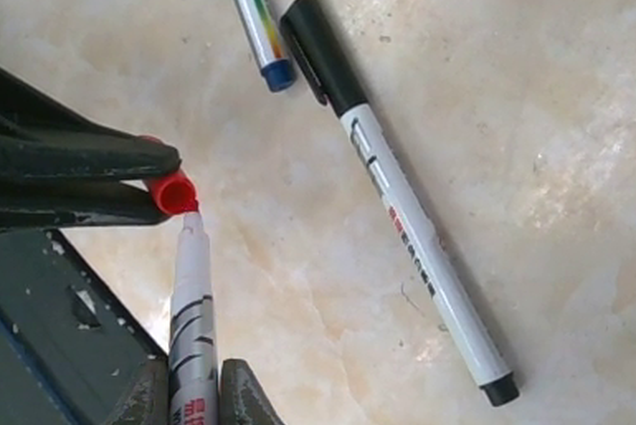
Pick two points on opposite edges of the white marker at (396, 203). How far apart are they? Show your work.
Physical size ≈ 14.0 cm
Edges: (293, 3), (500, 404)
Size in pixels = √((500 − 293)² + (404 − 3)²) = 451 px
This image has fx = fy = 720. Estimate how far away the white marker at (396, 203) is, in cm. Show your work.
Depth = focal length × physical size / size in pixels = 720 × 14.0 / 451 = 22.4 cm
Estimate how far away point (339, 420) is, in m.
0.254
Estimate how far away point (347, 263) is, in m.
0.243
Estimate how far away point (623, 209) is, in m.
0.190
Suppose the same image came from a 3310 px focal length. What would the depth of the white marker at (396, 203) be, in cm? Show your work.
Depth = focal length × physical size / size in pixels = 3310 × 14.0 / 451 = 102.7 cm
